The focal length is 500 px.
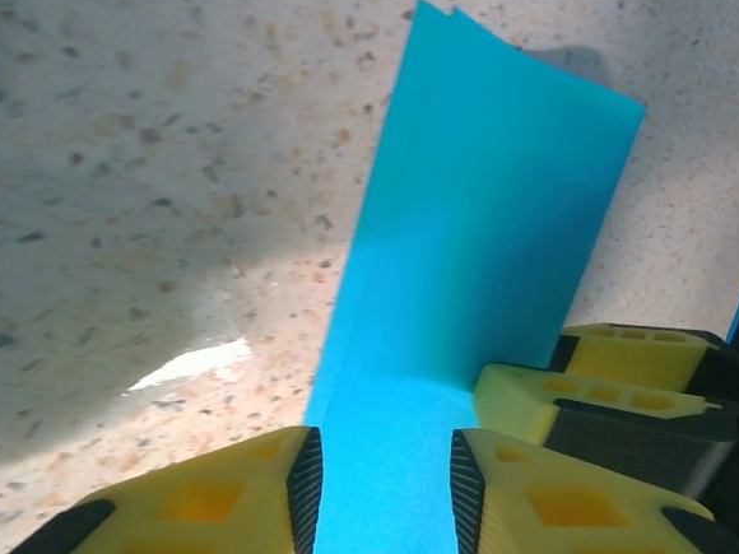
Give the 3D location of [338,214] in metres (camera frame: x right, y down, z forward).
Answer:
(-0.007, -0.015, 0.115)

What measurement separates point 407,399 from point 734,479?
8.5 cm

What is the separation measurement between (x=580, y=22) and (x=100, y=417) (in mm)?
166

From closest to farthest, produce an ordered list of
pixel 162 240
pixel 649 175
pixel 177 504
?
1. pixel 177 504
2. pixel 162 240
3. pixel 649 175

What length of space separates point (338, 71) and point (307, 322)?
0.06 metres

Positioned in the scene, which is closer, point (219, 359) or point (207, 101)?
point (207, 101)

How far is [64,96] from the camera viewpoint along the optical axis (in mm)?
74

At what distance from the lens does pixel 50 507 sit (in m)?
0.10

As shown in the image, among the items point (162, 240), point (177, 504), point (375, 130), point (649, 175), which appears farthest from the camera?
point (649, 175)

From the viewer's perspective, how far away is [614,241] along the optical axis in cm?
22.4

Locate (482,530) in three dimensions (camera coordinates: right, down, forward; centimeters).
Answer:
(1.6, 3.6, 7.0)

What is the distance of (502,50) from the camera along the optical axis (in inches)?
5.17

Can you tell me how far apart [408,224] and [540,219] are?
5.7cm

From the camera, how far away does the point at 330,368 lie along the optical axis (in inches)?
5.20

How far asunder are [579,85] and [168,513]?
0.535 feet

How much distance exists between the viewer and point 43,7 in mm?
69

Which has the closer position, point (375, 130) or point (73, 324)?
point (73, 324)

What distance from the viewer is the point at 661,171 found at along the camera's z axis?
23.2 cm

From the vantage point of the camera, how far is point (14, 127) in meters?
0.07

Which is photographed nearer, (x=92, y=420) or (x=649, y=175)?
(x=92, y=420)

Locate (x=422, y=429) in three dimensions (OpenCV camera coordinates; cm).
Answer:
(1.8, 5.1, 16.5)

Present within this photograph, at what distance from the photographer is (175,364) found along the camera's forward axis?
0.10 m

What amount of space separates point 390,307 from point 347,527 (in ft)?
0.25
